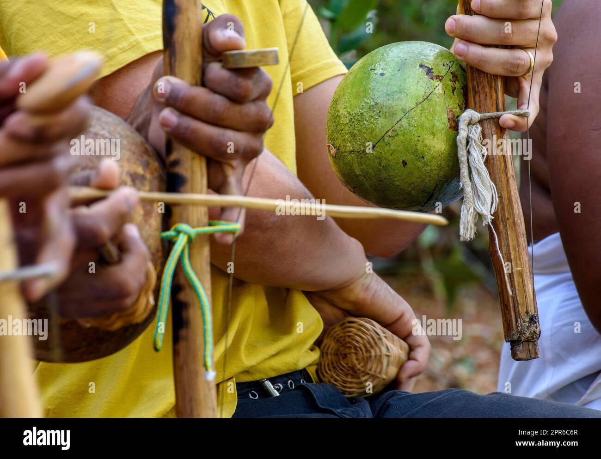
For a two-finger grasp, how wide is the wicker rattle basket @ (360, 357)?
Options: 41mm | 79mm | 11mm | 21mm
79mm

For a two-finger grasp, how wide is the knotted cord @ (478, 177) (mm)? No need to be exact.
22mm

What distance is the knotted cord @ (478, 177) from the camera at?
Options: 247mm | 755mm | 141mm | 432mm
755mm

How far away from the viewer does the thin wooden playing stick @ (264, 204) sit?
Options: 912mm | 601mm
601mm

